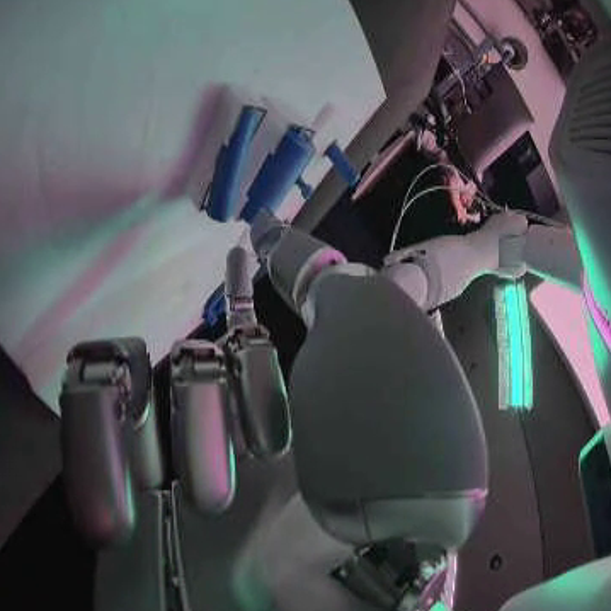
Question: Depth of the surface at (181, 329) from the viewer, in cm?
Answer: 29.1 cm.

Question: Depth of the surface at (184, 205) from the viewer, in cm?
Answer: 12.1 cm.

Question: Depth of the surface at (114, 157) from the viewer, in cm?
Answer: 6.0 cm.

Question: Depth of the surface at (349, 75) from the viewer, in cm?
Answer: 15.3 cm.

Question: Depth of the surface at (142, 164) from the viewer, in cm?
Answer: 7.4 cm.

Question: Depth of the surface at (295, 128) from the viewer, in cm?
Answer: 12.1 cm.

